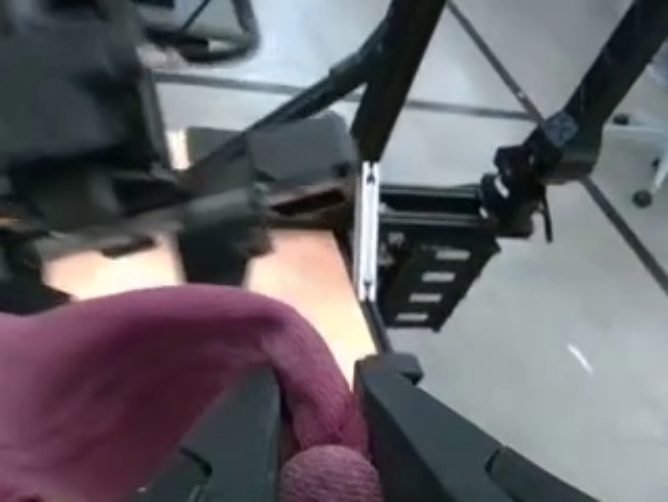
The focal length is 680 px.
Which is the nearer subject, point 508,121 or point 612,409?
point 612,409

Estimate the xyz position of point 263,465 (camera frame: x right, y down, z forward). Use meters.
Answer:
(-0.008, 0.022, 0.070)

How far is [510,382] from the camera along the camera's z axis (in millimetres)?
2119

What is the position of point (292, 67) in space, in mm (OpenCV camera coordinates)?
(-195, -819, 3036)

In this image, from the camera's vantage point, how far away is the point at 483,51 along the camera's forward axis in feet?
12.483

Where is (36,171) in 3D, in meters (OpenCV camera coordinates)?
(-0.095, -0.025, 0.207)

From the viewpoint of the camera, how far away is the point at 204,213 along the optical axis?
22.1cm

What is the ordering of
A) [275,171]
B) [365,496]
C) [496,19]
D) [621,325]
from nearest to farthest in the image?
[365,496]
[275,171]
[621,325]
[496,19]

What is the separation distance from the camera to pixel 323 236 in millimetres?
820

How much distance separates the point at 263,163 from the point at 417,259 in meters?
0.704

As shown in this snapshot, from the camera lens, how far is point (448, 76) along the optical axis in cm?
347.5

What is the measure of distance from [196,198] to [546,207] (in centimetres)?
79.0

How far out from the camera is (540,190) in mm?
906

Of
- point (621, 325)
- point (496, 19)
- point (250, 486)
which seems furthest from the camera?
point (496, 19)

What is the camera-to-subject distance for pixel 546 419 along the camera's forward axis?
2056mm

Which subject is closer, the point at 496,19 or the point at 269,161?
the point at 269,161

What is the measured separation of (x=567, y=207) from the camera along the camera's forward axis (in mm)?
2950

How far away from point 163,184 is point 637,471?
212.9 cm

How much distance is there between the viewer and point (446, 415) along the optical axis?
0.280 ft

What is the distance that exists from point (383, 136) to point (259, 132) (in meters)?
0.542

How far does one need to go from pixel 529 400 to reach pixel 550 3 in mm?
3399

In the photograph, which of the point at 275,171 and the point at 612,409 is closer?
the point at 275,171

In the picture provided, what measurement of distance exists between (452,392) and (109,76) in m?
1.935
